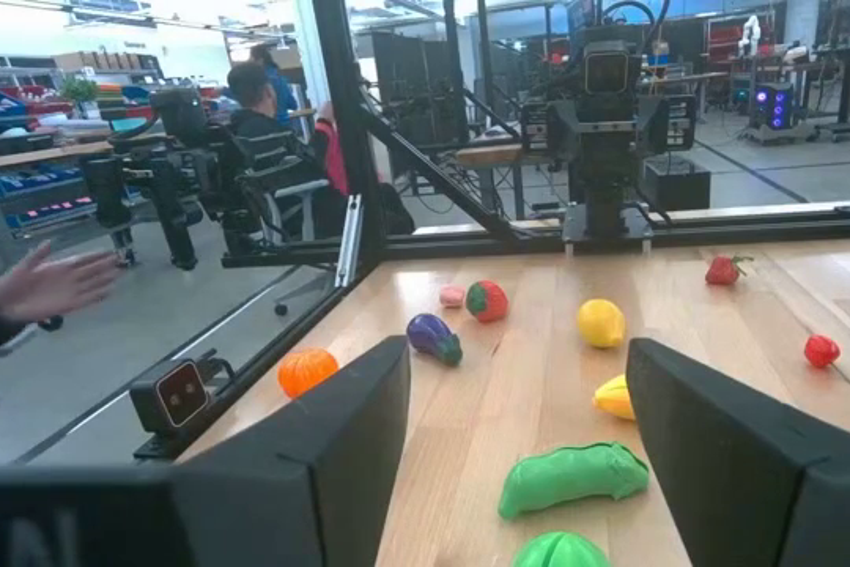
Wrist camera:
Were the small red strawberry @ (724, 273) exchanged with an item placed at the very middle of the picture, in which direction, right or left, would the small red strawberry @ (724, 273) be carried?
Left
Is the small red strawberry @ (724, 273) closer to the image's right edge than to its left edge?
Yes
